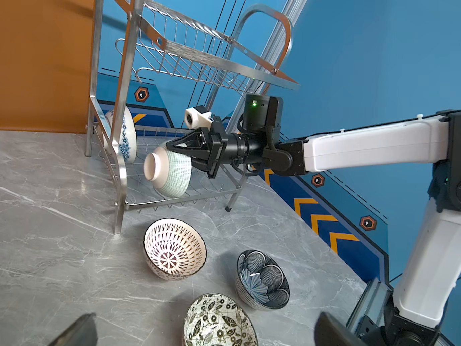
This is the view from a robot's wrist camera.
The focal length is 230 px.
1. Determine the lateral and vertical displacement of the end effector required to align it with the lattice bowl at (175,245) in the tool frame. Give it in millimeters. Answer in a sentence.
The in-plane displacement from the gripper axis to the lattice bowl at (175,245) amounts to 62 millimeters left and 186 millimeters down.
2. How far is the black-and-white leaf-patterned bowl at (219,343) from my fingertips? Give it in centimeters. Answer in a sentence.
Distance from the claw tips to the black-and-white leaf-patterned bowl at (219,343) is estimated at 30.4 centimeters.
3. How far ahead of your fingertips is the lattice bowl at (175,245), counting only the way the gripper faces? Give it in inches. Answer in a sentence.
The fingertips would draw even with the lattice bowl at (175,245) after a forward move of 11.4 inches.
